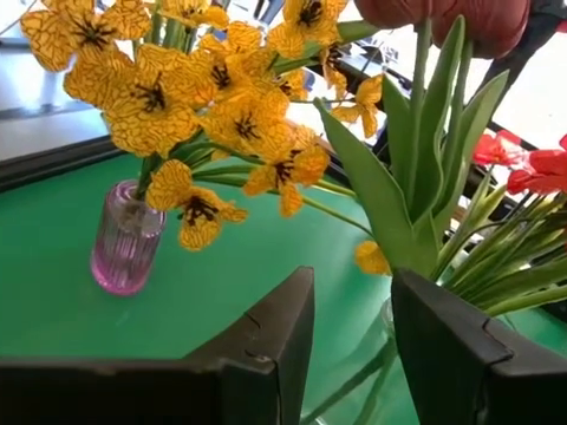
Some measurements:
**The dark red bud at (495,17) is not as close as the long leaf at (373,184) to which side edge of the photo, left or right?**
Left.

**Suppose a hand passes sideways just in front of the lens, blocking the long leaf later than the dark red bud. From which side, left or right, did it enter?**
Right.

**With y measured upward from the image's bottom edge, which of the dark red bud or the long leaf comes first when sorting by y ascending?**
The long leaf.

